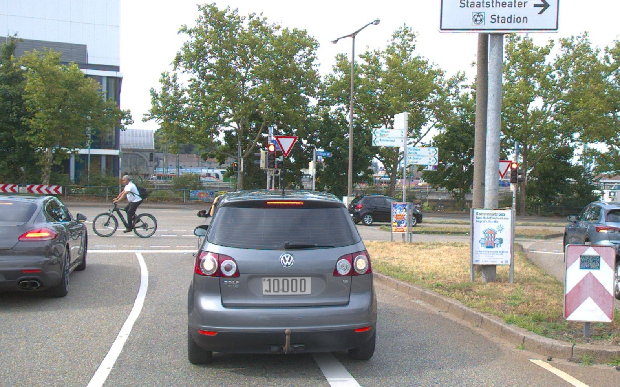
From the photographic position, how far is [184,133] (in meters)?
43.2

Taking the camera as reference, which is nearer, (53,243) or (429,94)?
(53,243)

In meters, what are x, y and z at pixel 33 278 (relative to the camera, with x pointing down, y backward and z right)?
(1.05, -8.31, -3.56)

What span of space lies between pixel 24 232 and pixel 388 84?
42443mm

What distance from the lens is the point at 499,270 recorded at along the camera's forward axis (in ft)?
39.7

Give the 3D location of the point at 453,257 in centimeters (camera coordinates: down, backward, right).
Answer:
(143, -1465, 335)

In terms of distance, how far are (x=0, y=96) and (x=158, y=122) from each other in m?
10.5

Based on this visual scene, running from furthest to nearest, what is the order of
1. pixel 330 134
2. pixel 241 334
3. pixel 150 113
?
pixel 330 134
pixel 150 113
pixel 241 334

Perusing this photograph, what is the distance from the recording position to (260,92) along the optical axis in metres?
40.9

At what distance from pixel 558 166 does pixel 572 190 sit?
2398 mm

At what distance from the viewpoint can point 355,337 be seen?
532cm

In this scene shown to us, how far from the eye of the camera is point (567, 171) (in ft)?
173

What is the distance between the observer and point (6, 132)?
42.4 metres

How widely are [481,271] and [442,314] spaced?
2.87 metres

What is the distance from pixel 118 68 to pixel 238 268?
7334 centimetres

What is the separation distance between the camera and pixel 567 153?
5402 centimetres

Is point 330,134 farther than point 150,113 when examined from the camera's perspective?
Yes

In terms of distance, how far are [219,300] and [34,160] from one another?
40.6m

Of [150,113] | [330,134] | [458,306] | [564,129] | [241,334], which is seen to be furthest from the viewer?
[564,129]

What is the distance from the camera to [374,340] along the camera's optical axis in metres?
5.44

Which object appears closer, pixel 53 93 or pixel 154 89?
pixel 53 93

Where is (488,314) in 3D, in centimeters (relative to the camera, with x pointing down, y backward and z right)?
(139, -752, 214)

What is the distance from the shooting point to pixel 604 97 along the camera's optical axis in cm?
5196
